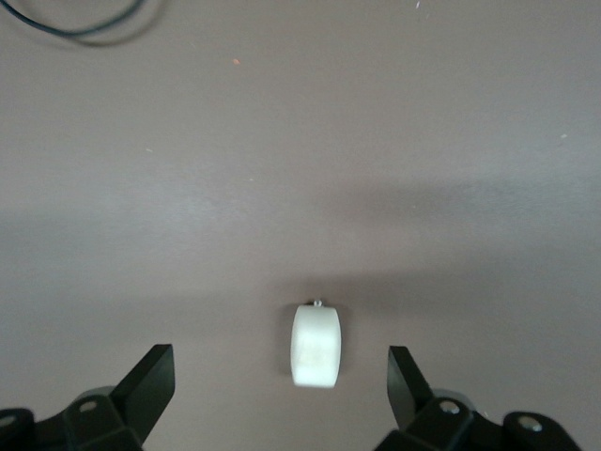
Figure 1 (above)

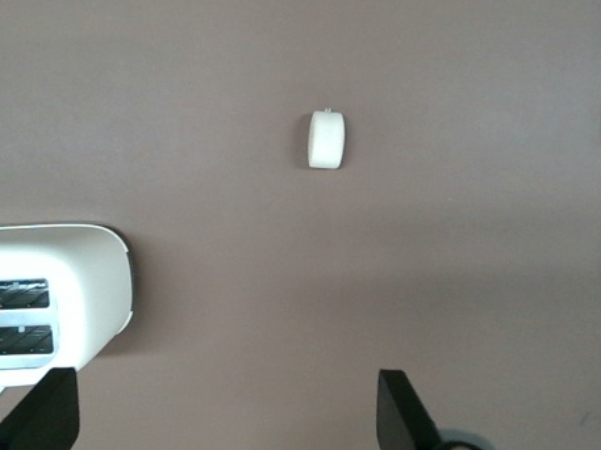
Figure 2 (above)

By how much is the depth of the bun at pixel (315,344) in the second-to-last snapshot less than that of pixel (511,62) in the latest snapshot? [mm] 320 mm
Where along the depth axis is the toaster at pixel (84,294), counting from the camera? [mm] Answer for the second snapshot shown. 428 mm
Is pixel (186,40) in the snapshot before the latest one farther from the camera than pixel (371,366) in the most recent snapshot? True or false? False
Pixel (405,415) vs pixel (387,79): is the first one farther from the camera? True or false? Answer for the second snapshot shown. False
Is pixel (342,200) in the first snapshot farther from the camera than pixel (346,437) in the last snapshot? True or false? False
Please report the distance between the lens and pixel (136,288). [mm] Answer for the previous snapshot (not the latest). 308 mm
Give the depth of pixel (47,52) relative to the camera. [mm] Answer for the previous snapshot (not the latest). 297 mm
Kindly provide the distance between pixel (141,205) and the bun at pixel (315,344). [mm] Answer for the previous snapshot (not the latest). 183 mm
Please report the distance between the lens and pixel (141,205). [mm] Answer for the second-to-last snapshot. 304 mm
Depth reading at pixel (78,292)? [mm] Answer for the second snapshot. 423 mm
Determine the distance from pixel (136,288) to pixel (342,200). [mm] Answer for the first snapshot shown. 191 mm
